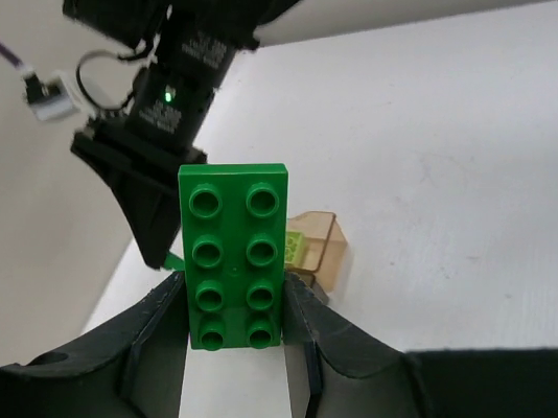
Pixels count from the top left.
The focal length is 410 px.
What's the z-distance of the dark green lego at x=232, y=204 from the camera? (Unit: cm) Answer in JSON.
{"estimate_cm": 11.9}

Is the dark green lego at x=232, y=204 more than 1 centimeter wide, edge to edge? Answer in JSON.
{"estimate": true}

